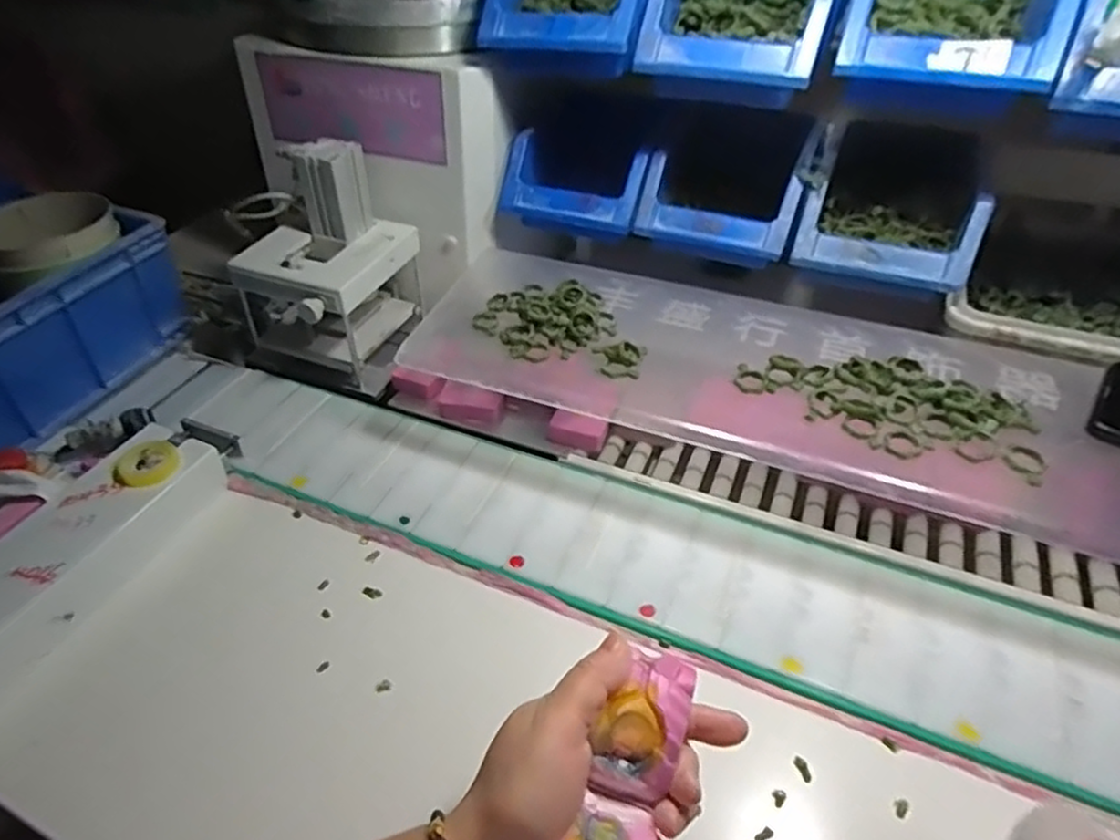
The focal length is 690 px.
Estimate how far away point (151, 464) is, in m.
0.52
